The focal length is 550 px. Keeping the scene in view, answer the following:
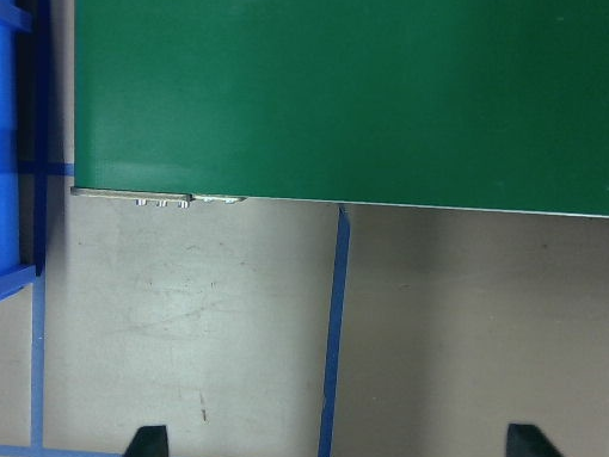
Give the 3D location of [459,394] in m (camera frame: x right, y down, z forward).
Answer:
(0.127, 0.136, 0.453)

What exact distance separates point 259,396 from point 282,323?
64 millimetres

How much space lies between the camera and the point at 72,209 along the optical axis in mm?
432

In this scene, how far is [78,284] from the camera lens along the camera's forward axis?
1.443 feet

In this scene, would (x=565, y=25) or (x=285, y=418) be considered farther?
(x=285, y=418)

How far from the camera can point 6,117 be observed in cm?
40.4

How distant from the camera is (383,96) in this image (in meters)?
0.36

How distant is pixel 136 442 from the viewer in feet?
0.44

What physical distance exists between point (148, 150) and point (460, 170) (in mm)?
203

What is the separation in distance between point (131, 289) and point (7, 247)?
3.76 inches

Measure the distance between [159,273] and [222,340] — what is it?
7.4 cm

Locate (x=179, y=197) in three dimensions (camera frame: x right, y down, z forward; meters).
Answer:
(-0.081, -0.020, 0.361)

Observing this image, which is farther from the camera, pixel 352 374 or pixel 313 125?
pixel 352 374

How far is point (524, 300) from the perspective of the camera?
17.50 inches

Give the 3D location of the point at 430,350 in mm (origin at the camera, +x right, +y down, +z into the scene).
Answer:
(102, 99, 449)

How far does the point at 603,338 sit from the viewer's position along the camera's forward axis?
0.45m

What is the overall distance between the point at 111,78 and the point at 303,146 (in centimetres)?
13.0

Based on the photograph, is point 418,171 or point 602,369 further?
point 602,369

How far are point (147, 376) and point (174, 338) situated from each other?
0.04 meters

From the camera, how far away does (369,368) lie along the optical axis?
45.0 centimetres

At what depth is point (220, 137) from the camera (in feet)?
1.18
